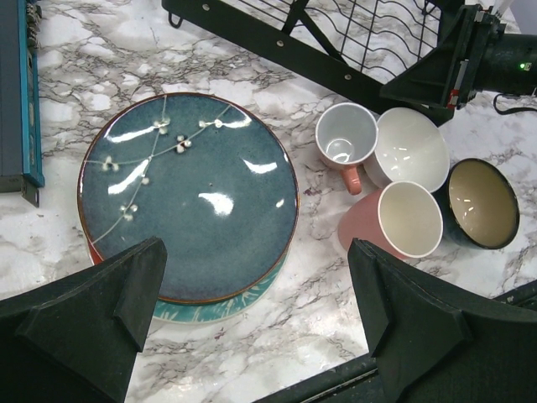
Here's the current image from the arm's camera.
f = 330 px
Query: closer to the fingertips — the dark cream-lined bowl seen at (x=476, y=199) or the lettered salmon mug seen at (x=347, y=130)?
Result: the lettered salmon mug
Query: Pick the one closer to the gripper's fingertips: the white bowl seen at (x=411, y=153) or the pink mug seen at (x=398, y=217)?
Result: the pink mug
